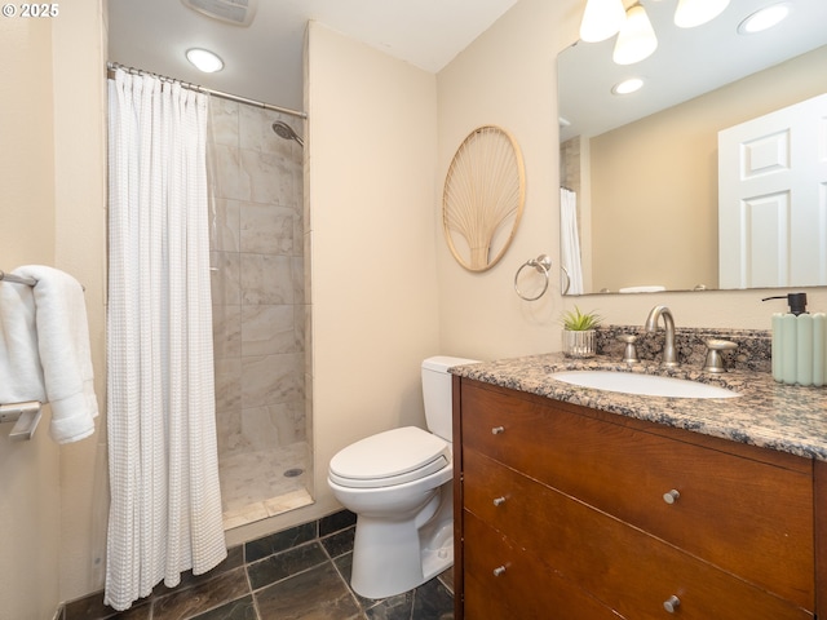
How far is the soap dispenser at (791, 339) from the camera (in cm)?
75.9
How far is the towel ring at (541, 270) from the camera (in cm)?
140.3
